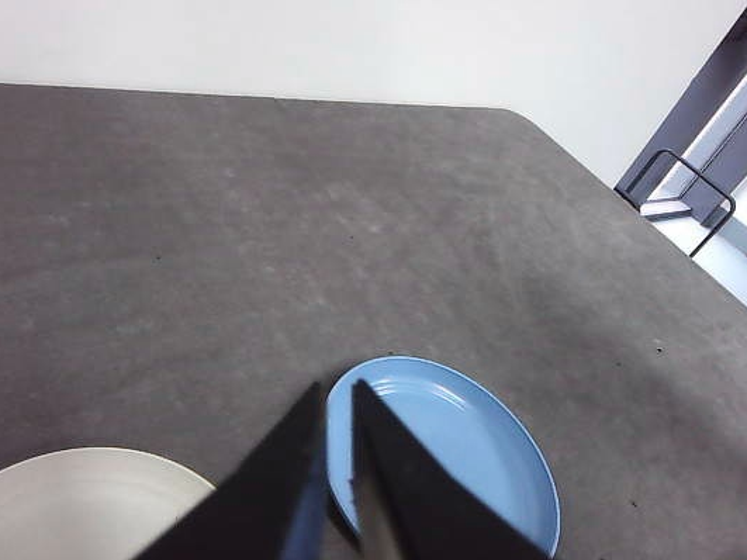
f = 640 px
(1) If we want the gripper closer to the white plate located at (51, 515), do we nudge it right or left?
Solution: Left
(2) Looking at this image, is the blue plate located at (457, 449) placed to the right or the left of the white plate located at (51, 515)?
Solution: Right
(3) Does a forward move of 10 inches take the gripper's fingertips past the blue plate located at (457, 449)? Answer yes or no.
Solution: No
